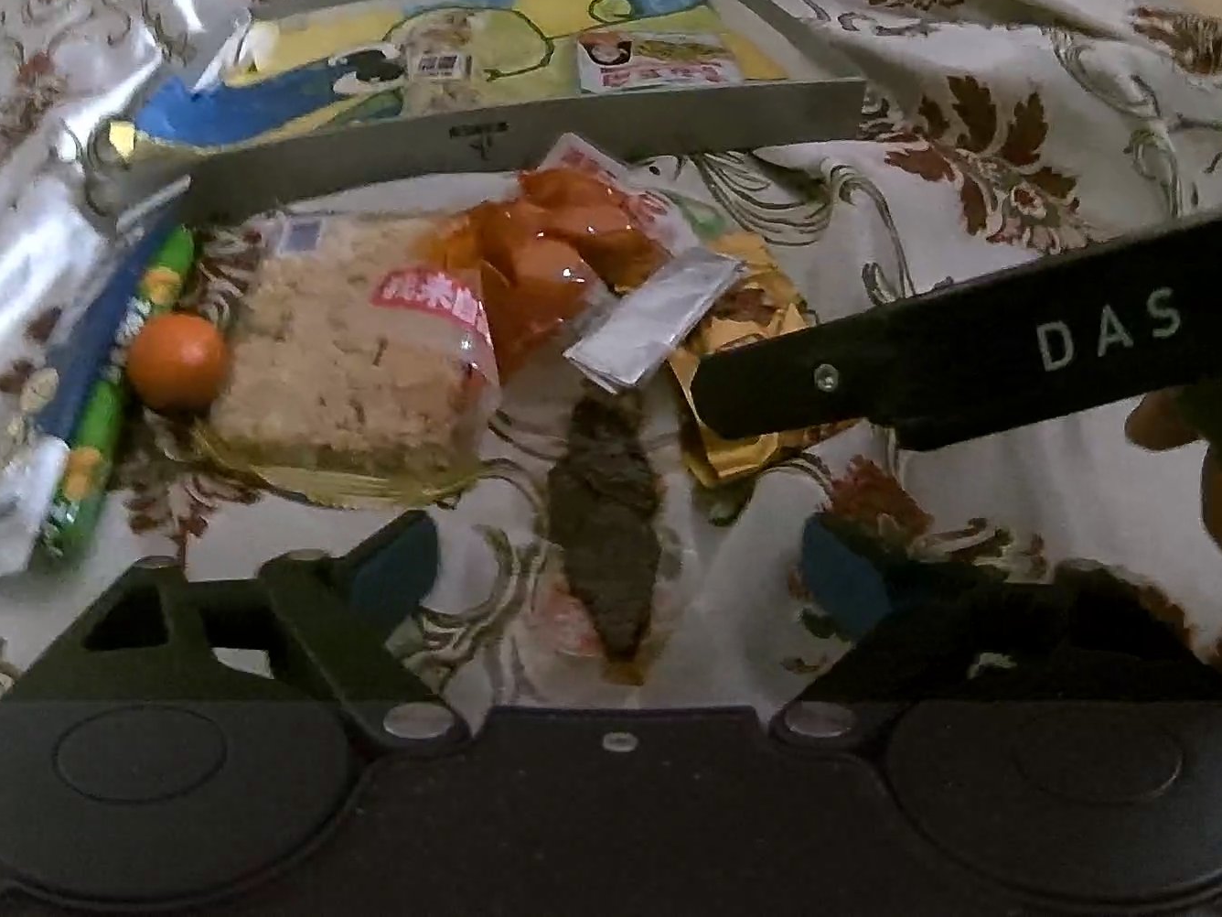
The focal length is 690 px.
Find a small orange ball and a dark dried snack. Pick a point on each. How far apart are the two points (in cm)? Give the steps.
Small orange ball: pixel (176, 350), depth ≈ 17.3 cm
Dark dried snack: pixel (613, 534), depth ≈ 16.9 cm
Offset across the image ≈ 13.8 cm
Depth offset = 17.3 - 16.9 = 0.4 cm
Straight-line distance = sqrt(offset across the image^2 + depth offset^2) = sqrt(13.8^2 + 0.4^2) = 13.8 cm
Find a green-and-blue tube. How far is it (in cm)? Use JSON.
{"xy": [100, 387], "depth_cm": 16.2}
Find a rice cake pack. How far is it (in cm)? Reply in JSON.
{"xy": [348, 358], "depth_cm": 18.9}
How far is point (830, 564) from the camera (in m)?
0.12
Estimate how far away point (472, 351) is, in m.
0.17
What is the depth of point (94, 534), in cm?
14.4
